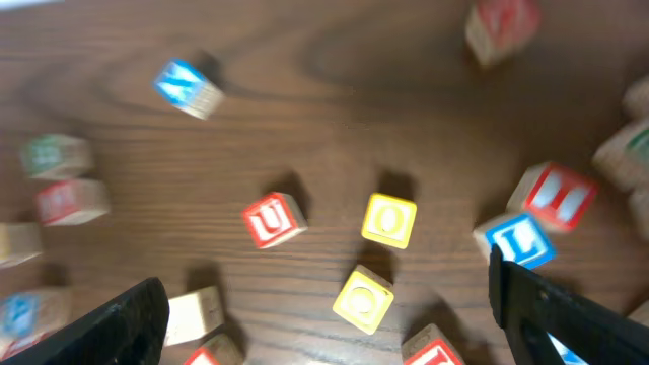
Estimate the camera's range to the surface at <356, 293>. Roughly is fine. The camera sees the surface at <356, 293> at a depth of 8 inches.
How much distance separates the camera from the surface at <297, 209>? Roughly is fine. The distance between the lens and the surface at <297, 209> is 10 inches.
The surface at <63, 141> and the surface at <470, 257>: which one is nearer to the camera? Between the surface at <63, 141> and the surface at <470, 257>, the one closer to the camera is the surface at <470, 257>.
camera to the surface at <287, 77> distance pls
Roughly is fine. The camera is separated from the surface at <287, 77> by 11 inches.
